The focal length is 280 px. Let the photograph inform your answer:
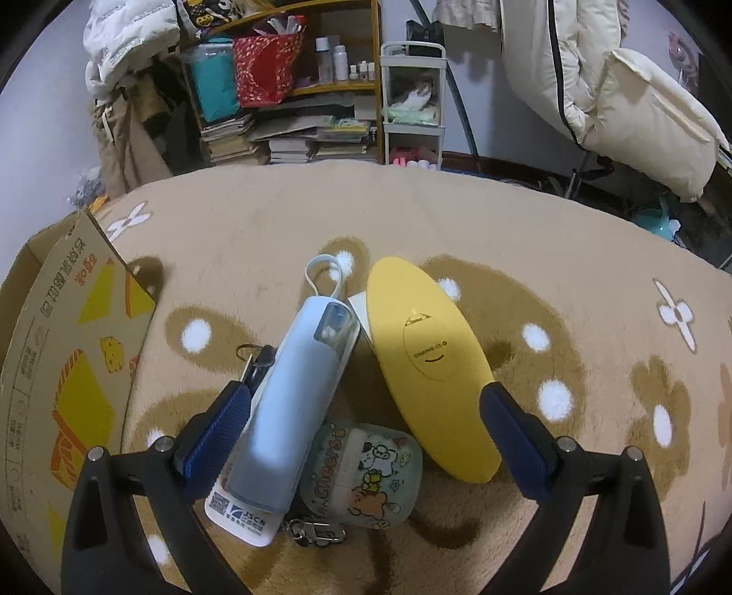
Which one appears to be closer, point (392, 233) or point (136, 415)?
point (136, 415)

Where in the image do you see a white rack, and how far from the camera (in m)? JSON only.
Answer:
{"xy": [412, 105], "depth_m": 0.719}

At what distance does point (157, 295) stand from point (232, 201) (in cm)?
13.7

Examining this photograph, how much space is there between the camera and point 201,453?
6.4 cm

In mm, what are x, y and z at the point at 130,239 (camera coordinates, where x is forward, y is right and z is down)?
(256, -293, -82)

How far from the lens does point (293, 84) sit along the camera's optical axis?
2.205 ft

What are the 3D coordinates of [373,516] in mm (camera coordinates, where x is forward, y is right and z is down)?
(98, 4, 93)

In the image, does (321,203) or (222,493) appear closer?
(222,493)

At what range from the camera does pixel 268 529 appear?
0.098 meters

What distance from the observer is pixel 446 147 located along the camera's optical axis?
1048 millimetres

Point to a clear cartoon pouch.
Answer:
(366, 472)

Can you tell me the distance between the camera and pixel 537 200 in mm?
265

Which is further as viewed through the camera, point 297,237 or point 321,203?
point 321,203

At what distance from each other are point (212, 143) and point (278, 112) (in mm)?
272

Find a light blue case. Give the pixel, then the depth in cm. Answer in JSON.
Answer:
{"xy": [298, 394], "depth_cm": 11.7}

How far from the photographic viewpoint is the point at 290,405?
0.371 ft

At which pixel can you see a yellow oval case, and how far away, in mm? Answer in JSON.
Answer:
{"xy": [430, 362], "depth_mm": 139}

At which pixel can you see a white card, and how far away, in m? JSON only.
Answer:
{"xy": [240, 508], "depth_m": 0.103}

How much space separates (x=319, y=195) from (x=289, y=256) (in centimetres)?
9.1

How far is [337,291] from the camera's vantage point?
191mm

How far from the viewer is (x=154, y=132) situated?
0.721 metres

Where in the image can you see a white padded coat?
(618, 92)

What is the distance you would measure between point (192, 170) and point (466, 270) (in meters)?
1.248
